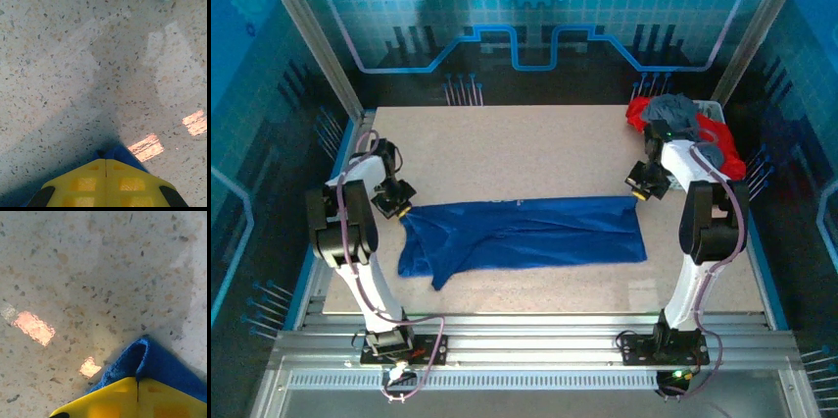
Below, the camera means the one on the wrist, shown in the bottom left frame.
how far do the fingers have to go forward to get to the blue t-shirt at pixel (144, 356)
About 0.3 in along the axis.
